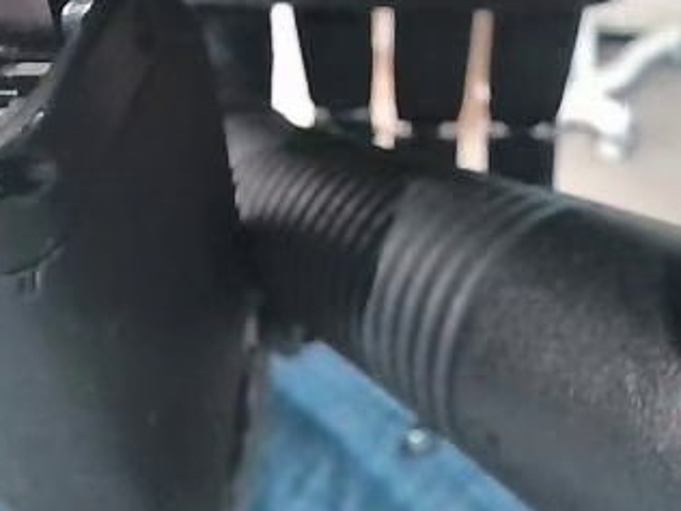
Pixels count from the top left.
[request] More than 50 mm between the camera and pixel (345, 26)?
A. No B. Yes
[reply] B
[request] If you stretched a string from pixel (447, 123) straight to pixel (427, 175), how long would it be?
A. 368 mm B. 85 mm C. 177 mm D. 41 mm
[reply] D
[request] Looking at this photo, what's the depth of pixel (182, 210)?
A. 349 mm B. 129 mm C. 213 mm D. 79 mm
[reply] D
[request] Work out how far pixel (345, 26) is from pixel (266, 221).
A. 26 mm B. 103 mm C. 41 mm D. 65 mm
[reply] C
